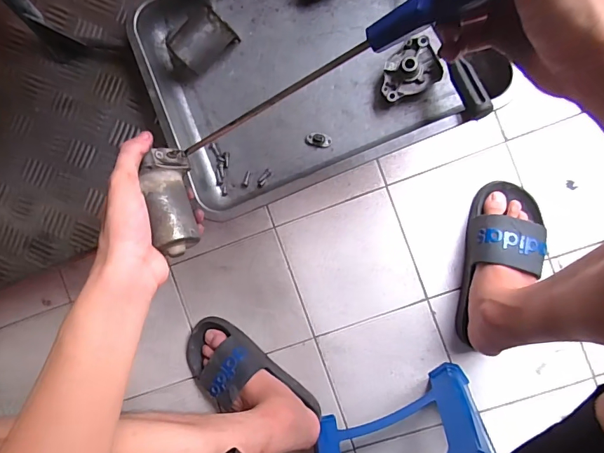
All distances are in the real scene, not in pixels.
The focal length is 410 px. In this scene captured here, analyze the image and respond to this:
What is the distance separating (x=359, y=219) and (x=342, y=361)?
0.794 feet

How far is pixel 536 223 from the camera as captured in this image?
2.046 ft

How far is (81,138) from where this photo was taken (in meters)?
0.555

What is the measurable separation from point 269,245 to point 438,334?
1.042ft

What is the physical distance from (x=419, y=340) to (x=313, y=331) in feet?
0.580

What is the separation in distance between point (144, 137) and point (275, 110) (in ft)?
0.673

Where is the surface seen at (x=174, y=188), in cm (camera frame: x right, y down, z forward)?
(-11.7, -3.5, 37.9)

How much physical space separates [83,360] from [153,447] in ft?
0.623

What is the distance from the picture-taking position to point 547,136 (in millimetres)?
682

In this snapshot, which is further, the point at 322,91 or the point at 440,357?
the point at 440,357

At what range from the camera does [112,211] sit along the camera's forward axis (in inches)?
12.82

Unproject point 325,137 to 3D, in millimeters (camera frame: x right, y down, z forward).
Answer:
(29, -109, 503)

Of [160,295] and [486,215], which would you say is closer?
[486,215]

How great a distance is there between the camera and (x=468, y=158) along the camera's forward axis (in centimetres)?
68.7

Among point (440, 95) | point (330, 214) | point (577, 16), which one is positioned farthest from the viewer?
point (330, 214)

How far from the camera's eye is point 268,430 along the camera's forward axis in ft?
1.902

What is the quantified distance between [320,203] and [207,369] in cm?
32.9

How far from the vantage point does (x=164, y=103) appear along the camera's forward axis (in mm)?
495

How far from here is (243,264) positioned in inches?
28.22

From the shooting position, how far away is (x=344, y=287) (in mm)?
700

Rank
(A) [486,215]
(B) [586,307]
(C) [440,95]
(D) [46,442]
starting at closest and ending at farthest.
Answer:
(D) [46,442] < (B) [586,307] < (C) [440,95] < (A) [486,215]

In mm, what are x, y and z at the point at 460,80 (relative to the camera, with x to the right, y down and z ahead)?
(164, -150, 427)

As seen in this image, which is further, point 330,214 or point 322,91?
point 330,214
